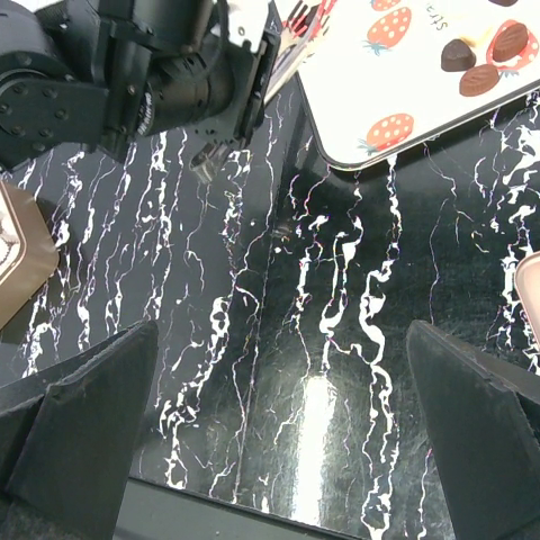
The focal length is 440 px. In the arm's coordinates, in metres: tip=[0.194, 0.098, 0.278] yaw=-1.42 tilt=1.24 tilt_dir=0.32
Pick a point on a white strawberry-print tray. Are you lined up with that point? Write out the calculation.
White strawberry-print tray: pixel (379, 92)
Spot straight below the gripper: (421, 388)
Gap right in the image ≈ -0.010 m
Gap up in the image ≈ 0.306 m
Image right, in the arm's axes = (cos(yaw), sin(yaw)) = (cos(-1.42), sin(-1.42)) = (0.150, -0.989)
Image up, in the arm's axes = (-sin(yaw), cos(yaw)) = (0.989, 0.150)
Move = gap right × image right + gap up × image up = -0.010 × (0.150, -0.989) + 0.306 × (0.989, 0.150) = (0.301, 0.056) m
Goal = tip + move = (0.194, 0.098) + (0.301, 0.056) = (0.495, 0.154) m
Length of the move = √(0.301² + 0.056²) = 0.306 m
Lined up (within 0.02 m)? 0.306 ≥ 0.02, so no
